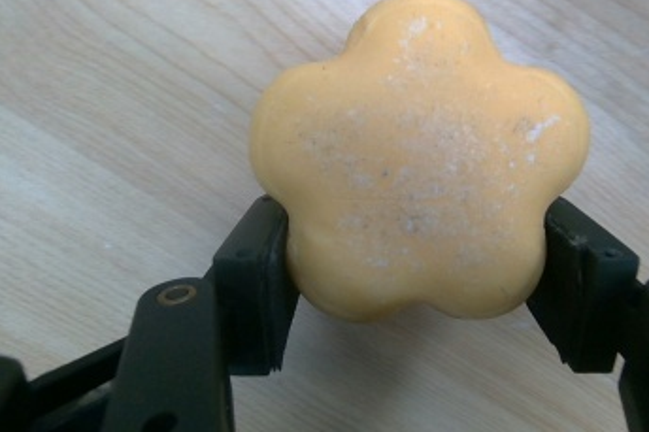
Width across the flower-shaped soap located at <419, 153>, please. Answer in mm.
60
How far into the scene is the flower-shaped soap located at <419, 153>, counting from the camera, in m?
0.071
